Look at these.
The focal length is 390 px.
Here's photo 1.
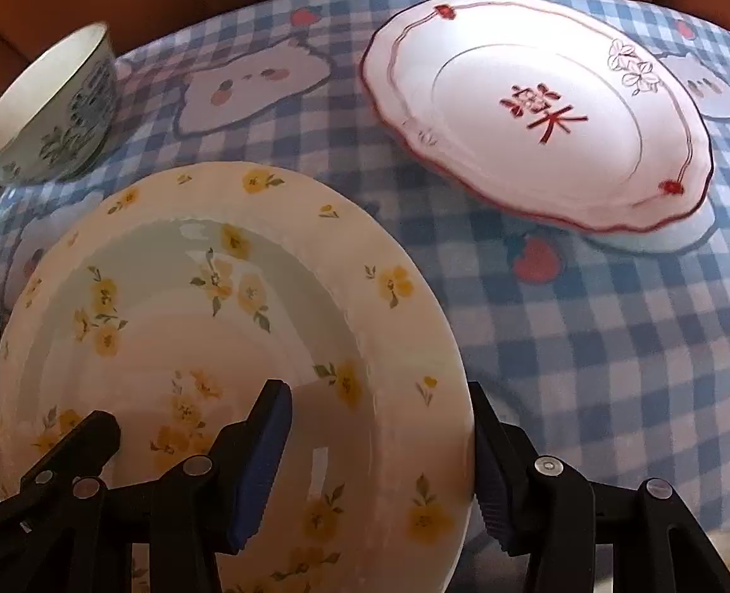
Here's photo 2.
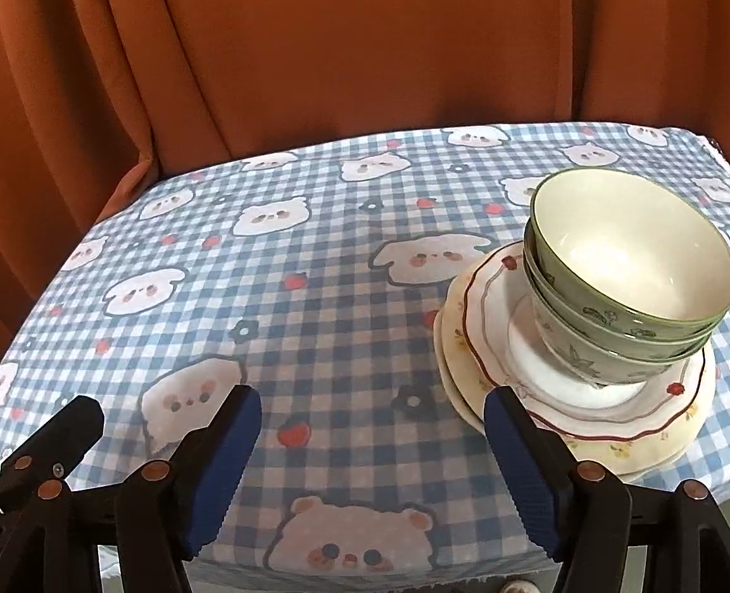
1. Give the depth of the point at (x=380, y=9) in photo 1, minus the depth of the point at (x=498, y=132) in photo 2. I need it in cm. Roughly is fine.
-34
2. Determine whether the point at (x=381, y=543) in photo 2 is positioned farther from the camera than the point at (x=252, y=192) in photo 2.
no
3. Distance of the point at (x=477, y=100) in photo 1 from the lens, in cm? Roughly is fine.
17
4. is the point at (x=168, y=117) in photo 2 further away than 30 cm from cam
yes
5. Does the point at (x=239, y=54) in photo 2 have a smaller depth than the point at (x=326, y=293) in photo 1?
no
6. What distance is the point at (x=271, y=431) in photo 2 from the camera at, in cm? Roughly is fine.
26
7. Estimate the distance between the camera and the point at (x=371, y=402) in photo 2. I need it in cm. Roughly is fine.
27
